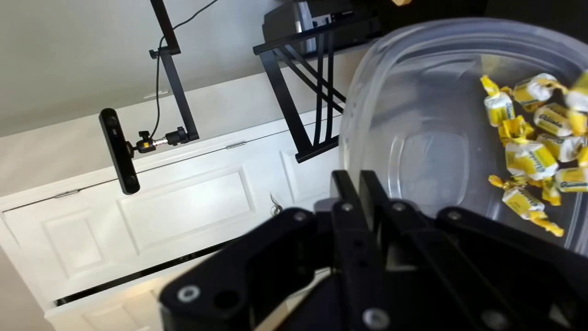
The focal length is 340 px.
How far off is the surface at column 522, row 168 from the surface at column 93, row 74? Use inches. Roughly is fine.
74 in

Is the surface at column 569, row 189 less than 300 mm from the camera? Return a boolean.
true

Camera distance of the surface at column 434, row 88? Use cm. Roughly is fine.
21 cm

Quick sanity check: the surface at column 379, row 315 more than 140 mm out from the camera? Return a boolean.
false

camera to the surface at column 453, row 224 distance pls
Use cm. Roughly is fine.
12 cm

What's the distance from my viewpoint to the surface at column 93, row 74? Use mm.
1647 mm

